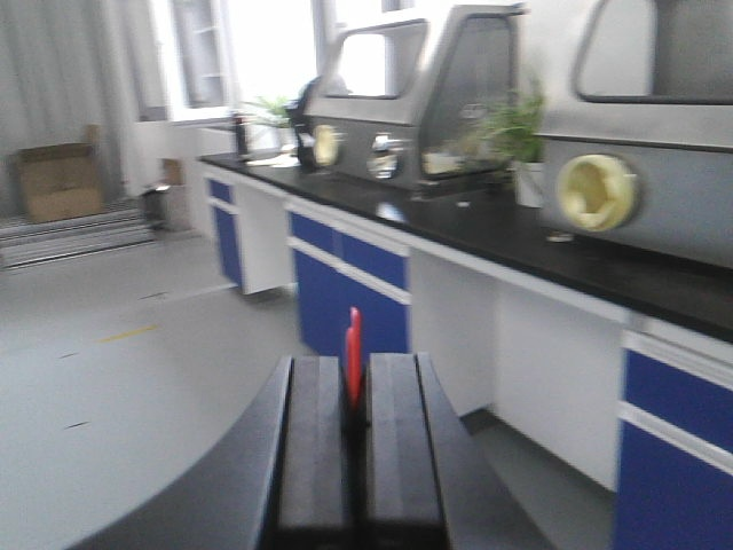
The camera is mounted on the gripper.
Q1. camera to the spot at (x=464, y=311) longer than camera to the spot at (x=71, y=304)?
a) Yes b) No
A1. b)

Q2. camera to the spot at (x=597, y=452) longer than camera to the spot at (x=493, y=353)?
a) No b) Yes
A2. a)

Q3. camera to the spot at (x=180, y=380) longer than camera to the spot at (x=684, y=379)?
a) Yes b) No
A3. a)

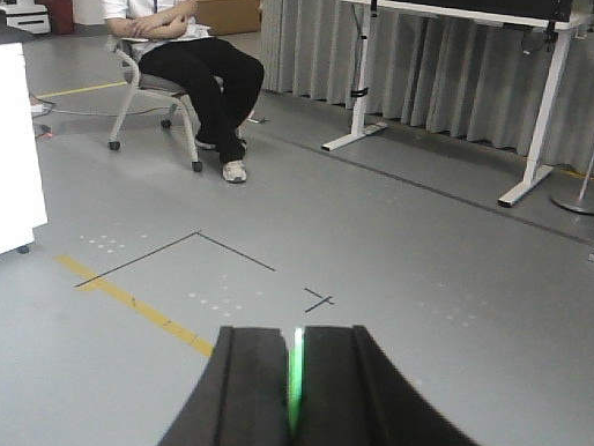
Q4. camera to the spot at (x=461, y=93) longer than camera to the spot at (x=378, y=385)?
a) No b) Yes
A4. b)

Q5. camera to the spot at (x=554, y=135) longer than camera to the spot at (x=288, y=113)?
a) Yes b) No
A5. b)

